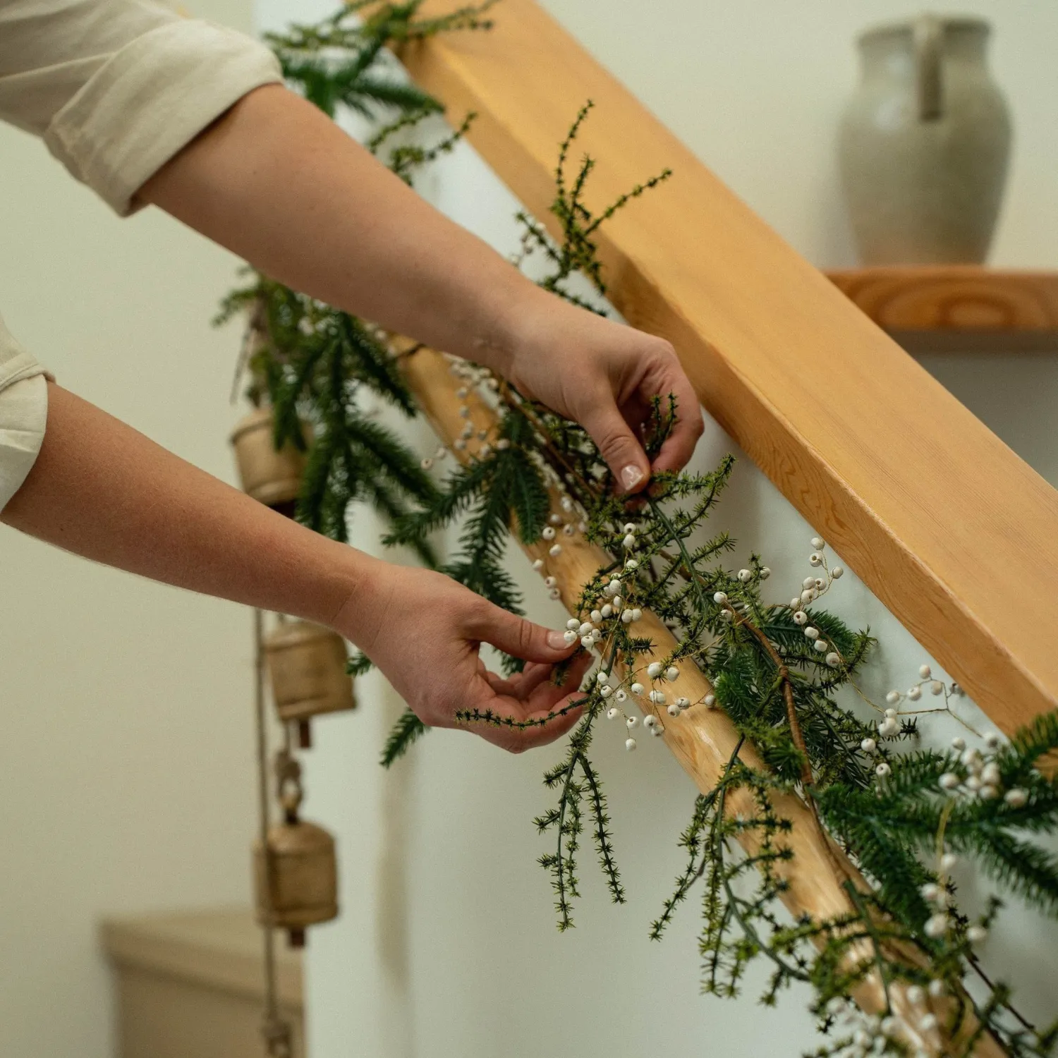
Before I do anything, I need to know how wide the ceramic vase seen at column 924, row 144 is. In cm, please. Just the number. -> 14
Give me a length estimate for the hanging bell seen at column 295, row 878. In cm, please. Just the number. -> 11
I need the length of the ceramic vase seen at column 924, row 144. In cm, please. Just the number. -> 21
